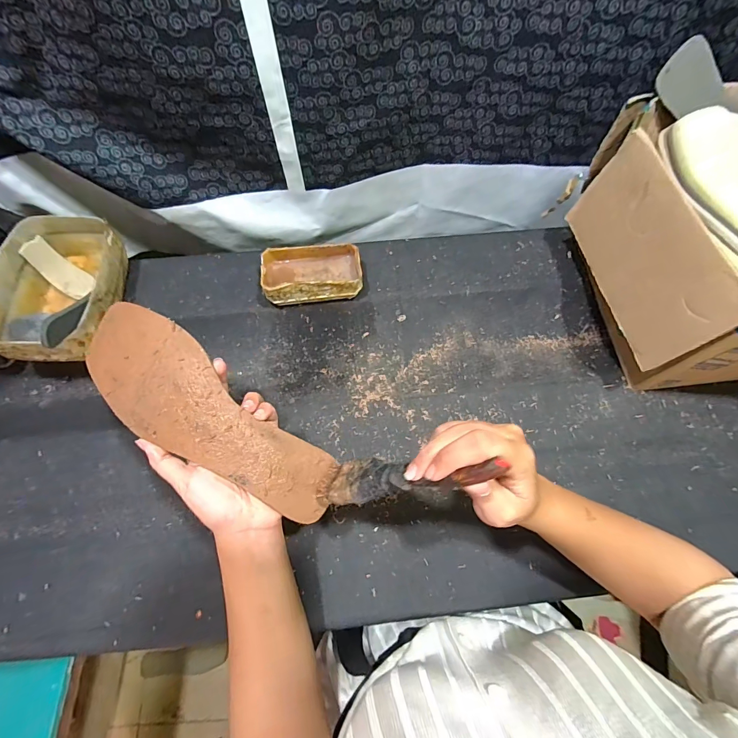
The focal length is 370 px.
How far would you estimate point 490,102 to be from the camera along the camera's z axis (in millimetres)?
560

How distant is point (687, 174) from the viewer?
37.9 centimetres

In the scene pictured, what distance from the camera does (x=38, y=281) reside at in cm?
48.0

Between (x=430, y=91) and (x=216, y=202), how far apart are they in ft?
1.238

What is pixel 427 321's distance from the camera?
51.4 cm

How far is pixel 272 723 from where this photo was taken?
0.948 ft

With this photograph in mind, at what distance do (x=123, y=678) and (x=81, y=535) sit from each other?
0.978m

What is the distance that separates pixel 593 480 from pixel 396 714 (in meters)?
0.321

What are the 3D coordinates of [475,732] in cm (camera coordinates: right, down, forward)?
(5.8, 19.9, 20.4)

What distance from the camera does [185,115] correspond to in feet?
1.664

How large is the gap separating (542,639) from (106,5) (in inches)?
27.62

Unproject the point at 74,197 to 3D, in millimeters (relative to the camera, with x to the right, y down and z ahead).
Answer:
(-520, -303, 658)

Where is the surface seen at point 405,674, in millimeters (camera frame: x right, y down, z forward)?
(24, 202, 247)

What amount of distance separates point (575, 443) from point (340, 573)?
0.301 meters

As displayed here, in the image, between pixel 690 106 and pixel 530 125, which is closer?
pixel 690 106

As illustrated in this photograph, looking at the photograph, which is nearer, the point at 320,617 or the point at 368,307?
the point at 320,617

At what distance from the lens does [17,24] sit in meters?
0.418

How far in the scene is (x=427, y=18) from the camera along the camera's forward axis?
46.3cm

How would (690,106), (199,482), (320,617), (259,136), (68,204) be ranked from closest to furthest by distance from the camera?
1. (199,482)
2. (320,617)
3. (690,106)
4. (259,136)
5. (68,204)

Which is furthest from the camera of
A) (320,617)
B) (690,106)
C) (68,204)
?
(68,204)

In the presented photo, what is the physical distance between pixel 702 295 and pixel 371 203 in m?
0.529

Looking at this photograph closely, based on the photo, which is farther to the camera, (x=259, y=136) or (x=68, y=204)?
(x=68, y=204)

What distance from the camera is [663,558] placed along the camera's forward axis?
0.303 m
